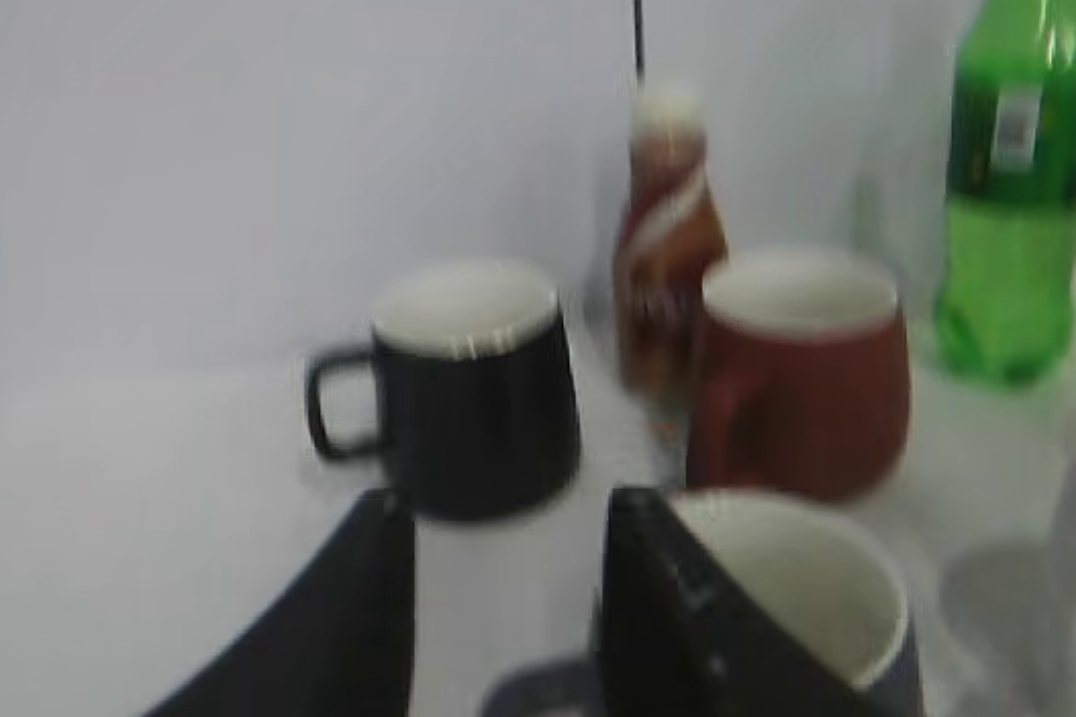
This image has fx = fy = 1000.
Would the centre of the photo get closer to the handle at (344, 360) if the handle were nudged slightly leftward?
No
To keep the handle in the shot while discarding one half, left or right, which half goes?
Right
